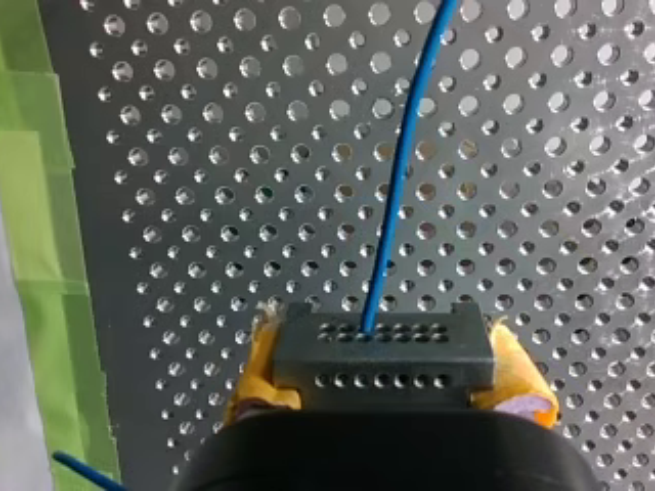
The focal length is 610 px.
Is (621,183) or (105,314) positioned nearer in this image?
(621,183)

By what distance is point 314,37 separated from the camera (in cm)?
28.0

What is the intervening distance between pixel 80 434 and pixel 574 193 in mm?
311

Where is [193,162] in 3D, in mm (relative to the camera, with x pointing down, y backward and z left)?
(-40, -308, 65)

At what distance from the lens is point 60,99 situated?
0.31m

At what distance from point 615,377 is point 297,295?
0.18m

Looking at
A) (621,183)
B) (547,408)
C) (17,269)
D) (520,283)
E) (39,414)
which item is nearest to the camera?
(547,408)

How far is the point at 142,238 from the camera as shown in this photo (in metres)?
0.33

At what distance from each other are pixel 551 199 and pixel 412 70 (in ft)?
0.30

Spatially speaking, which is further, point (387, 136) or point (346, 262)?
point (346, 262)

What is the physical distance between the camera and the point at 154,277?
33.3 centimetres

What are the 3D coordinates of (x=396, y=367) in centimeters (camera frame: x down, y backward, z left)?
(2.4, -12.2, -1.4)

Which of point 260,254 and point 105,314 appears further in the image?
point 105,314

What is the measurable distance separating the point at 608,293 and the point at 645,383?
5.9cm

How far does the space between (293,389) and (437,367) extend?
1.17 inches

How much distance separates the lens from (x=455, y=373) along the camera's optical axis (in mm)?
121

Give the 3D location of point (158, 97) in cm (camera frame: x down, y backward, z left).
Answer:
(-6.9, -29.9, 7.9)

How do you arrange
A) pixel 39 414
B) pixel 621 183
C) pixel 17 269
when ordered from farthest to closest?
pixel 39 414
pixel 17 269
pixel 621 183

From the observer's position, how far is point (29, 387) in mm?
370

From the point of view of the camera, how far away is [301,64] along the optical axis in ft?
0.94

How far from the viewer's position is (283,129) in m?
0.30

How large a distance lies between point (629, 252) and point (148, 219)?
242mm

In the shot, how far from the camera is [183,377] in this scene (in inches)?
13.92
